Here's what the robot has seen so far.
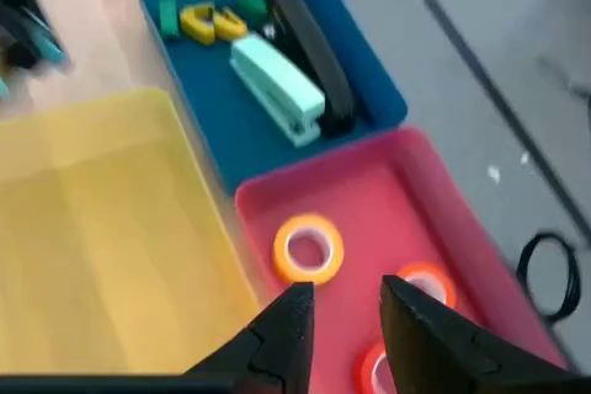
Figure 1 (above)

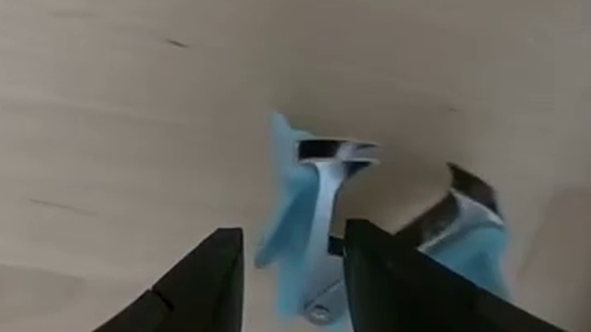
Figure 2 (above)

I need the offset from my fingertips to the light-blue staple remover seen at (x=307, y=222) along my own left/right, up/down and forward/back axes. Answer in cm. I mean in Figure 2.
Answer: Travel 0.3 centimetres right, 0.5 centimetres up and 0.0 centimetres forward.
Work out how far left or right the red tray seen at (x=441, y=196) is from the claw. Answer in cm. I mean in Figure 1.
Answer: About 11.3 centimetres right.
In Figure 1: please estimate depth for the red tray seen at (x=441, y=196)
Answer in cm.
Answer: About 36.8 centimetres from the camera.
